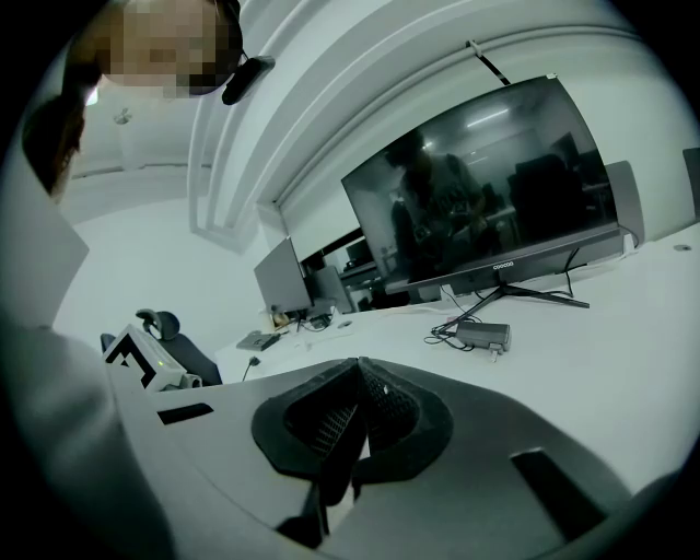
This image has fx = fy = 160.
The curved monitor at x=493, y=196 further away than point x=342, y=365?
Yes
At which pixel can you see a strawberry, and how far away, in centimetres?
Strawberry not found
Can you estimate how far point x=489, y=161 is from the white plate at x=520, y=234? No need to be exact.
White plate not visible
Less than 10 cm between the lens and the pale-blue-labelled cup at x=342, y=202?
Not in frame
